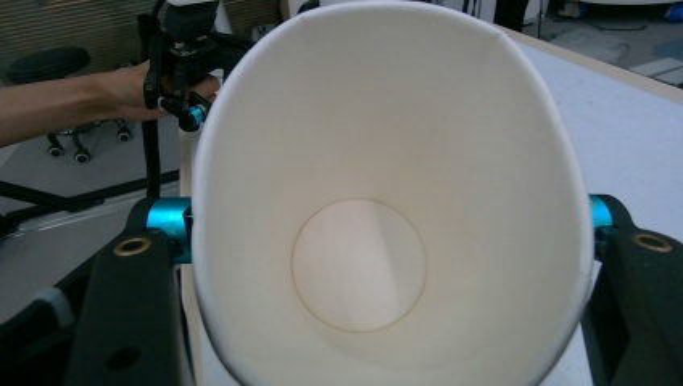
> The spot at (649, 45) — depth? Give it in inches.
71.7in
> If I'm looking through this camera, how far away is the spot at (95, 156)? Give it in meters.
1.803m
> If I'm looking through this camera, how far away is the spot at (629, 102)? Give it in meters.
0.376m
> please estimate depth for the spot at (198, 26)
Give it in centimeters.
34.9cm
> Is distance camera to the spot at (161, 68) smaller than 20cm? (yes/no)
No
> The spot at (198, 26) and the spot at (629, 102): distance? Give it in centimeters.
46.0cm
